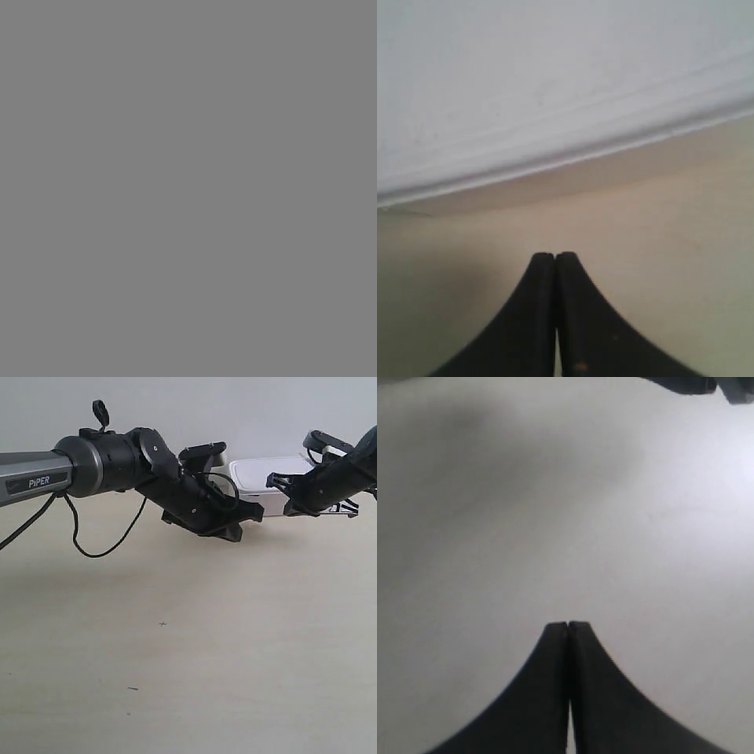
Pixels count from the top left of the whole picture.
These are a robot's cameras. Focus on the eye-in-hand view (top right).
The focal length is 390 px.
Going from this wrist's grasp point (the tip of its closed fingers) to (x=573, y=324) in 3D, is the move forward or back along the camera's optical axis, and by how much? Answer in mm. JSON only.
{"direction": "back", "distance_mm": 42}

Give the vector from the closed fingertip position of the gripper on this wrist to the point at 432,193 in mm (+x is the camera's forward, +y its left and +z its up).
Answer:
(13, 44, 28)

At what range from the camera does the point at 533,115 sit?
0.123m

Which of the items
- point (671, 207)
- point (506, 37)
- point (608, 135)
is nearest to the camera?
point (608, 135)

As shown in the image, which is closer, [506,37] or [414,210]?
[506,37]

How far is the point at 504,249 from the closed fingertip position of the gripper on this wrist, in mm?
73

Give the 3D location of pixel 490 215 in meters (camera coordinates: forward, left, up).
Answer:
(0.197, 0.038, -0.014)

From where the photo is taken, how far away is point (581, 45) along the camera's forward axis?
123 mm

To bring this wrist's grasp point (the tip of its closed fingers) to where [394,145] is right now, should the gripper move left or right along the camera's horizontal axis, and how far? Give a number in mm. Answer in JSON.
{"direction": "left", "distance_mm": 61}

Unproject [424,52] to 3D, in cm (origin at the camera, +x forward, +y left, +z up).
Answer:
(15.0, 5.6, 5.4)

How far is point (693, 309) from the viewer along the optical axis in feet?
0.505

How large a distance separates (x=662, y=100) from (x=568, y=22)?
0.145 ft

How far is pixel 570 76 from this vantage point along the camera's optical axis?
122 millimetres

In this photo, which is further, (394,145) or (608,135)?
(394,145)

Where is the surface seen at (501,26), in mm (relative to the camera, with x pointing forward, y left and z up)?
(138, 23, 59)

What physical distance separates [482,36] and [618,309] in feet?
0.397

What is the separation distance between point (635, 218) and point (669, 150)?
3.3cm

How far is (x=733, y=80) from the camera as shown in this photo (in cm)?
10.2

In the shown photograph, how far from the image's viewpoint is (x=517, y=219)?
0.191m

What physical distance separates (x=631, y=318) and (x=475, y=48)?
122 mm

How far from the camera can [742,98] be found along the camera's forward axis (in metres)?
0.101

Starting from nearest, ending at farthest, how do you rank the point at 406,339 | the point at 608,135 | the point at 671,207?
the point at 608,135 < the point at 671,207 < the point at 406,339

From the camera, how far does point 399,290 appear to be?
207 mm

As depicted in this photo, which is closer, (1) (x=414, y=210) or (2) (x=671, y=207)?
(2) (x=671, y=207)

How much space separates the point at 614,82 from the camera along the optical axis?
116mm

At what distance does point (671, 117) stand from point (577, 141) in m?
0.028

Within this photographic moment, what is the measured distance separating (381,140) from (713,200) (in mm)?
132
